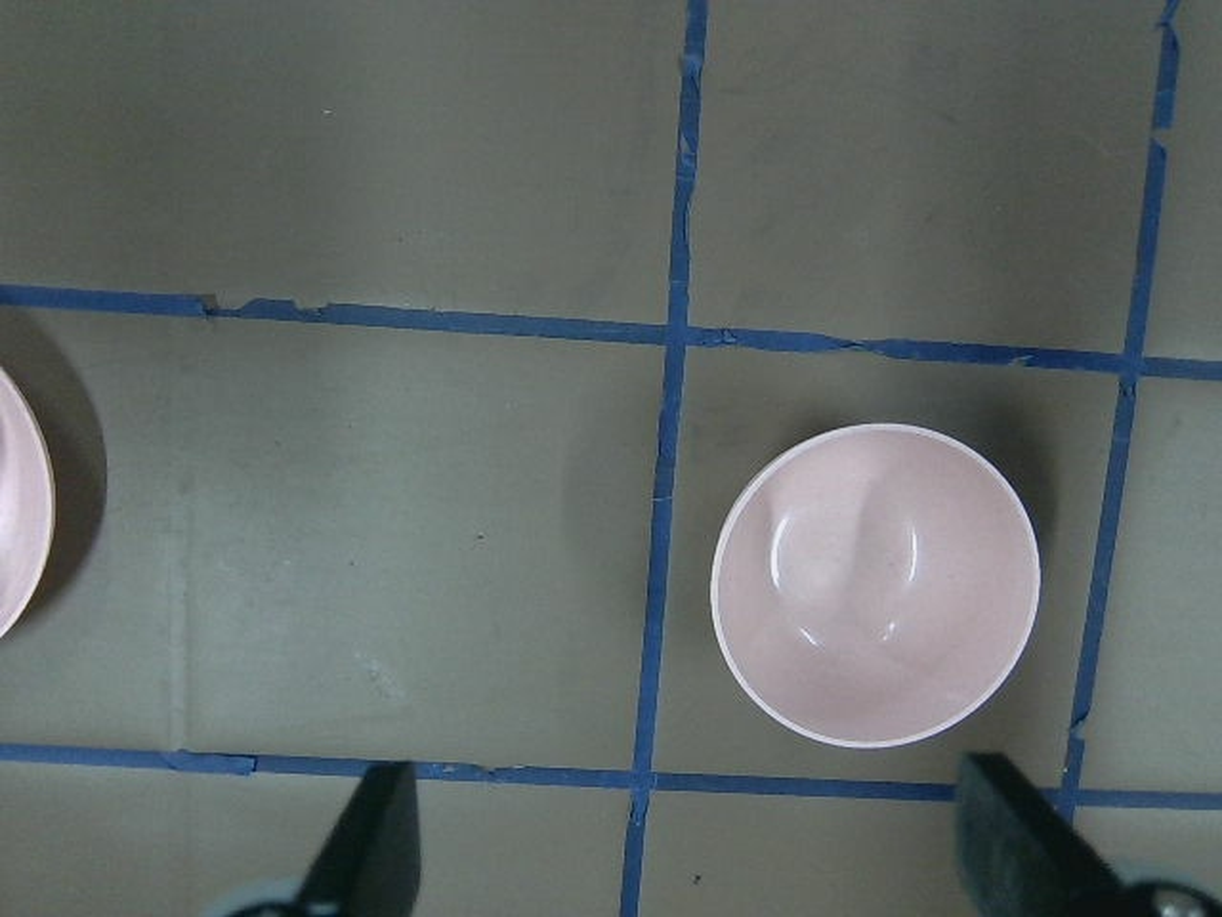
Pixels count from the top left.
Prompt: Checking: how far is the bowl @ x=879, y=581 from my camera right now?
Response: 18.1 inches

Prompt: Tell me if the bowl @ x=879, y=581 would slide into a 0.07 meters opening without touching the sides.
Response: no

